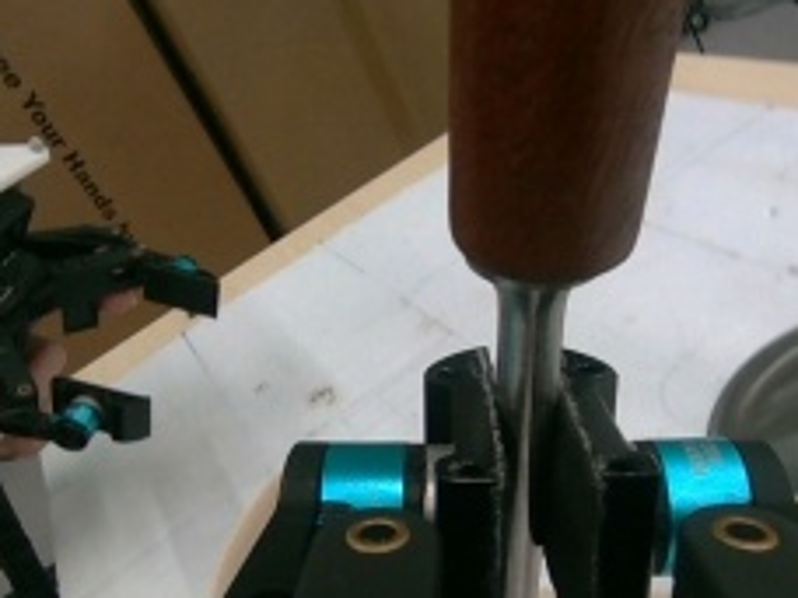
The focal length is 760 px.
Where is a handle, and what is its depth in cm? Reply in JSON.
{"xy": [565, 29], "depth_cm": 6.7}
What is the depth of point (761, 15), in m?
2.222
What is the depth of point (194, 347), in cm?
53.7
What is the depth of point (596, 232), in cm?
8.0
